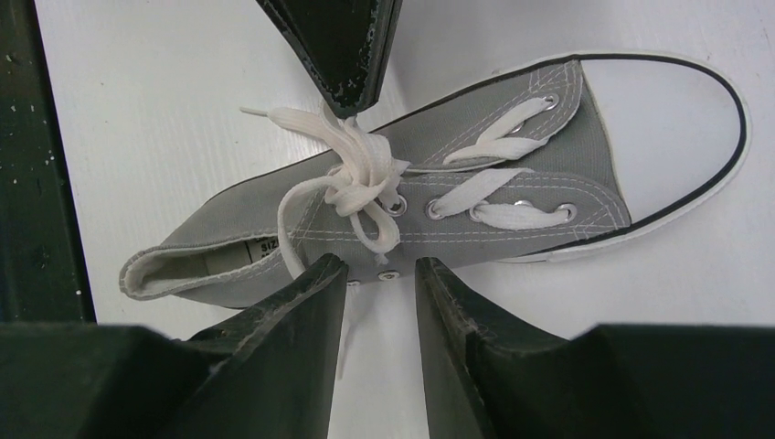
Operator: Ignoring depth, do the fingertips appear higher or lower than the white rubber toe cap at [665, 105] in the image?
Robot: In the image, the fingertips appear lower than the white rubber toe cap at [665, 105].
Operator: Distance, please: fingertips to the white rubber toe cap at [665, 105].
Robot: About 158 mm.
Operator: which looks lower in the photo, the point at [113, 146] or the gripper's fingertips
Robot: The gripper's fingertips are lower in the photo.
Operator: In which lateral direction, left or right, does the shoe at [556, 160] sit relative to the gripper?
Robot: Going by the photo, right.
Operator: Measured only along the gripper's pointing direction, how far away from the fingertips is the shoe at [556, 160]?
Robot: Still 36 mm.
